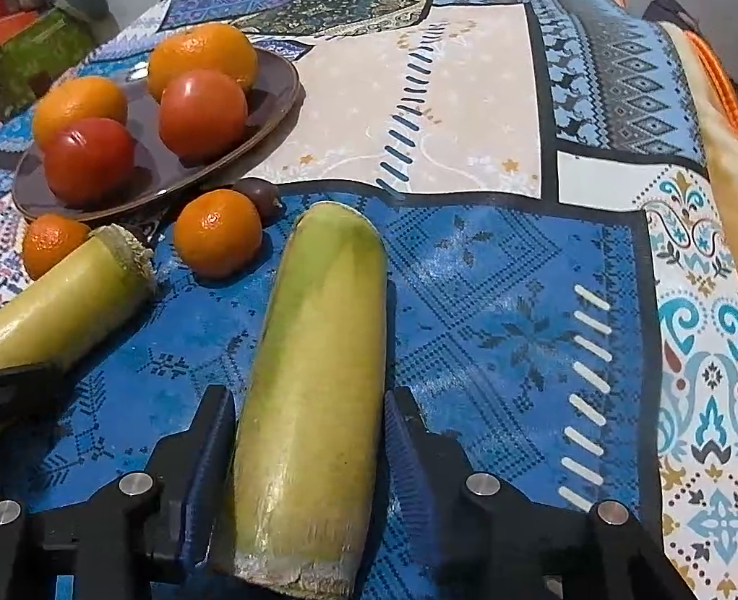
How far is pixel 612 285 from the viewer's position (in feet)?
0.466

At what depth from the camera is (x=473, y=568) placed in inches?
2.49

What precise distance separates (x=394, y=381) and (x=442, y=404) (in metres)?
0.016

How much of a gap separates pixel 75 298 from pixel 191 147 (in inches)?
3.87

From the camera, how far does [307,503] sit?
0.084m

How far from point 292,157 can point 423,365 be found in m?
0.123

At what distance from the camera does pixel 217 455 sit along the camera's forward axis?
0.089 meters

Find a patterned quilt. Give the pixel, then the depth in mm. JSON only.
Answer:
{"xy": [462, 103], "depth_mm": 200}

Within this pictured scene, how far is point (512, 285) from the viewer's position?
149 millimetres

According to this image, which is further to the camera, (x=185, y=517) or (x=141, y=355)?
(x=141, y=355)

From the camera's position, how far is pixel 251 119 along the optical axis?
0.222 m

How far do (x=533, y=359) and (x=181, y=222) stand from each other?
0.436 ft

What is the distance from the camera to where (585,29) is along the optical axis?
0.201 meters

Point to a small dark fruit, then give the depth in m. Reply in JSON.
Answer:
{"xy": [264, 196], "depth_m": 0.177}

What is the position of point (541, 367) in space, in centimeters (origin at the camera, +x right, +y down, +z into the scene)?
(5.4, 2.1, 13.2)

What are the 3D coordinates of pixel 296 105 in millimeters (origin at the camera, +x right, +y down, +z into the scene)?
(-39, -110, 235)

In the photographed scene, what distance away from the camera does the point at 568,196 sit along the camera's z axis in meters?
0.164

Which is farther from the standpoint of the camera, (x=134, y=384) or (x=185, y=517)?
(x=134, y=384)
